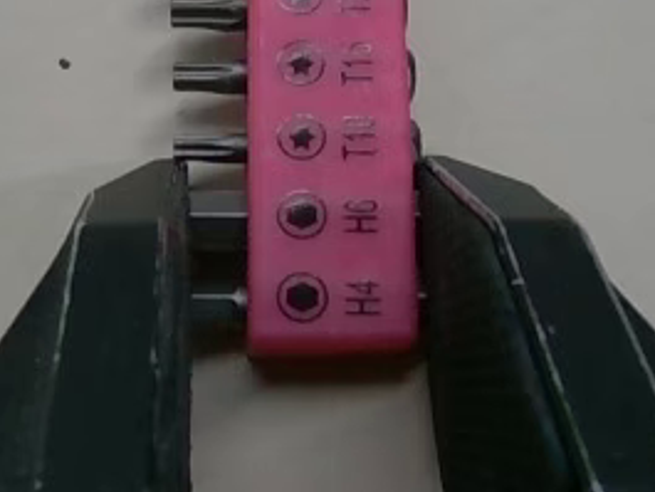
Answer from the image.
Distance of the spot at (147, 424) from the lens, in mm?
61 millimetres

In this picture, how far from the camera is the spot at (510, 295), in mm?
72 millimetres

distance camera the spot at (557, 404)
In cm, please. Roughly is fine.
6 centimetres

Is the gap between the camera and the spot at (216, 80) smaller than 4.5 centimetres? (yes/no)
no

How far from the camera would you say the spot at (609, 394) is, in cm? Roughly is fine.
7 centimetres

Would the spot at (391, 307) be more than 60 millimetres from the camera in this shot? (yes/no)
yes

